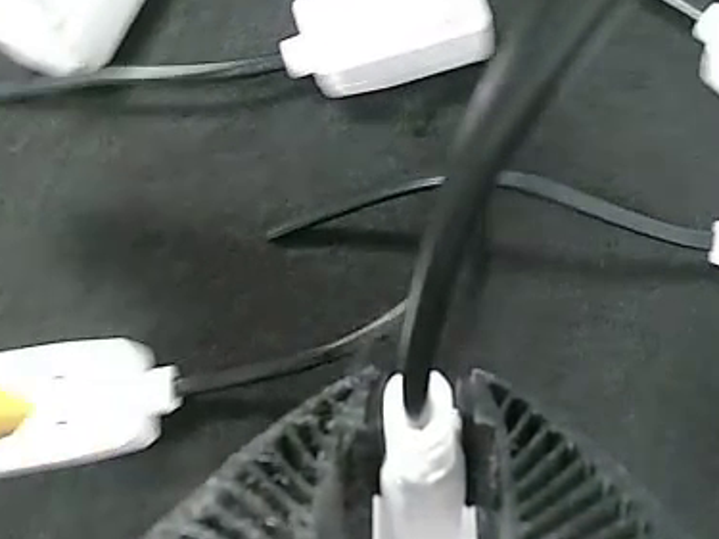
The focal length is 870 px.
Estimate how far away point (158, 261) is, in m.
0.249
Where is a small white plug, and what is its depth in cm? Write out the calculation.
Pixel: (424, 503)
Edge pixels: (380, 475), (464, 475)
Apparent span = 464 - 380 = 84 px
Actual span ≈ 1.2 cm
Distance = focal length × actual span / apparent span = 870 × 1.2 / 84 = 12.4 cm
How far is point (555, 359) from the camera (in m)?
0.231
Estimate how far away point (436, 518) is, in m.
0.126
